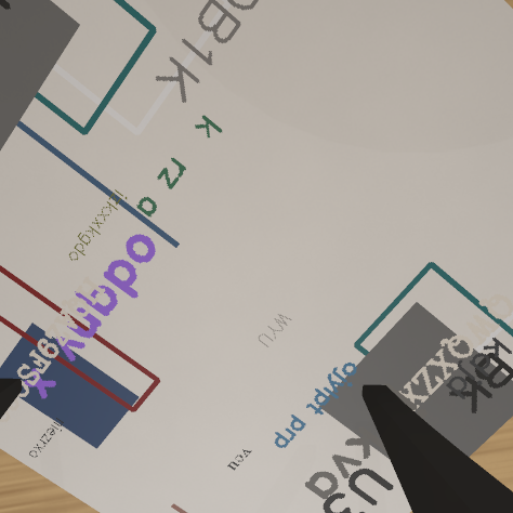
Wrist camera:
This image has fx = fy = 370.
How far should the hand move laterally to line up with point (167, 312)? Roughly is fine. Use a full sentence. For the fingers to line up with point (167, 312), the hand should shift 10 millimetres to the left.
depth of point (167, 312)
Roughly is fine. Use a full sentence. Measured from the camera, point (167, 312) is 120 millimetres away.
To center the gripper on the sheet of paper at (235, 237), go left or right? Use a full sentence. In this image, the sheet of paper sits on the gripper's right.
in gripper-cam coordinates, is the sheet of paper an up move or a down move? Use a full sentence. For the fingers to point right at the sheet of paper, the wrist-cam view says move up.
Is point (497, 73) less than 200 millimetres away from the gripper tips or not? yep
